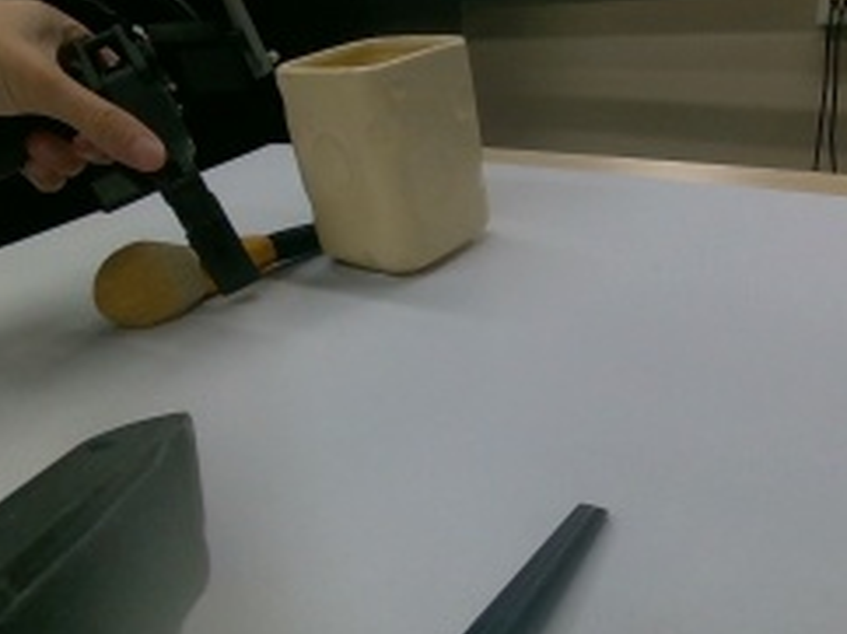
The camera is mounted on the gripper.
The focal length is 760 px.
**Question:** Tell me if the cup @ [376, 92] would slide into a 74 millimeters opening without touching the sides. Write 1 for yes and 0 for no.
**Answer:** 0

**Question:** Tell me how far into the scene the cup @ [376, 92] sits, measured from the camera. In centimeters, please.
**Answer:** Maybe 35.6 centimeters.

